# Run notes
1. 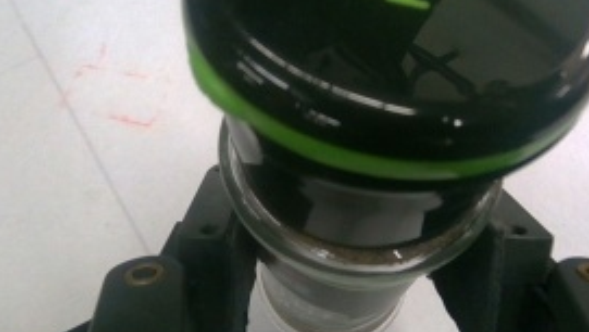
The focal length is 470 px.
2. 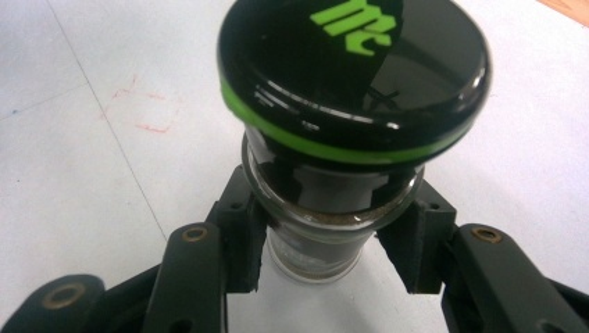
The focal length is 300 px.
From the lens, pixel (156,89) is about 18.2 cm away.
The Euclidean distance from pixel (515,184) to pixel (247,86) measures 16.3 cm.
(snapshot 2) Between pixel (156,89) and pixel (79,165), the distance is 6.0 cm.
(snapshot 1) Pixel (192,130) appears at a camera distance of 18.8 cm.
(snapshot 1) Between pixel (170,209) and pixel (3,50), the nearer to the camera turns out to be pixel (170,209).
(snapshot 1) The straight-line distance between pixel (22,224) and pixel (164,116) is 6.6 cm.
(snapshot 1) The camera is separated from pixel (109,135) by 18.9 cm.
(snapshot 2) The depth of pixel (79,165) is 15.7 cm.
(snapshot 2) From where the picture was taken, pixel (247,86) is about 3.7 cm away.
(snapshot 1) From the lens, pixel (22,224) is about 17.2 cm away.
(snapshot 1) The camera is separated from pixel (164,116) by 19.2 cm.
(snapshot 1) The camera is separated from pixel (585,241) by 16.0 cm.
